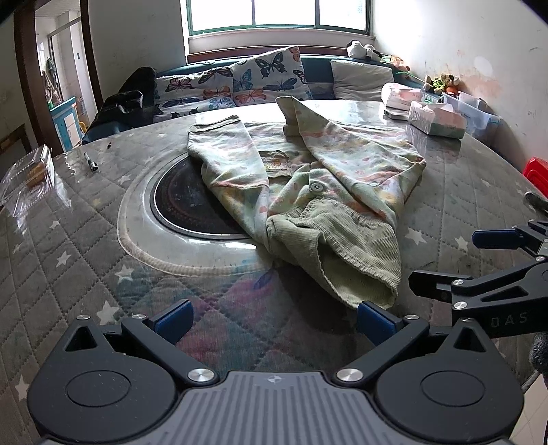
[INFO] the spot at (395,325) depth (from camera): 9.7cm.
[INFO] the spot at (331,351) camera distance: 15.5cm.
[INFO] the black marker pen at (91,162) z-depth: 37.9cm.
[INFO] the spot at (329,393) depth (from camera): 5.3cm.
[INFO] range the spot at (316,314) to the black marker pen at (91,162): 48.1cm.
